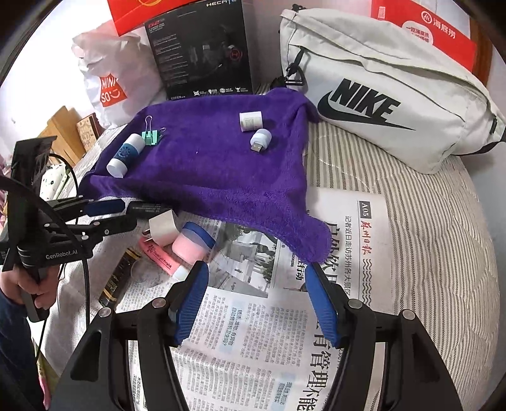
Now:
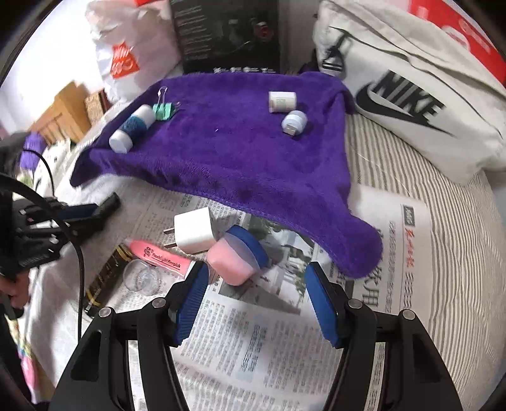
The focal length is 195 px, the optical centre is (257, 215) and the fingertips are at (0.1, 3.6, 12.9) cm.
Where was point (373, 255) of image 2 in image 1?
[325, 246]
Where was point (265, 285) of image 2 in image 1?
[238, 275]
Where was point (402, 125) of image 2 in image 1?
[363, 127]
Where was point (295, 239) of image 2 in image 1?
[261, 238]
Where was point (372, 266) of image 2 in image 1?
[326, 255]
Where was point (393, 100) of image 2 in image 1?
[351, 105]
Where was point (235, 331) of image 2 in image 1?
[217, 314]
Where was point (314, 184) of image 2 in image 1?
[275, 192]
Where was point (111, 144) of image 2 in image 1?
[109, 170]
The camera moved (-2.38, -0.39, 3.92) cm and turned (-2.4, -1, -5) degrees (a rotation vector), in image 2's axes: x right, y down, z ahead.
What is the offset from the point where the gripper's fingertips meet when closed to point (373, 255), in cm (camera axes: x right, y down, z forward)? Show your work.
Match in image 1: (325, 246)
Lens distortion: too large to triangulate
Depth by eye ~ 11.2 cm
Right of the camera ~ 7.8 cm
Down from the camera ~ 2.7 cm
Offset = (right, down, depth) - fingertips = (7.8, 2.7, 11.2) - (0.1, 3.6, 12.9) = (7.7, -0.9, -1.7) cm
Between the fingers? no
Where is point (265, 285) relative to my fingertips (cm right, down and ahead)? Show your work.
Match in image 1: (238, 275)
Lens distortion: small
Without the rotation = (238, 275) rotated by (2.4, 1, 5) degrees = (237, 264)
Shift in x = 237 - 265 = -28 px
Pixels from centre = 237 - 257 = -20 px
Depth = (focal length * move right - pixels from centre * move ahead) / shift = (195 * (-2.38) - (-20) * 3.92) / (-28) = (-464.1 - (-78.4)) / (-28) = -385.7 / (-28) = 13.8 cm
Right of the camera ~ 0.6 cm
Down from the camera ~ 5.2 cm
Offset = (right, down, depth) - fingertips = (0.6, 5.2, 13.8) - (0.1, 3.6, 12.9) = (0.5, 1.6, 0.9) cm
Between the fingers? maybe
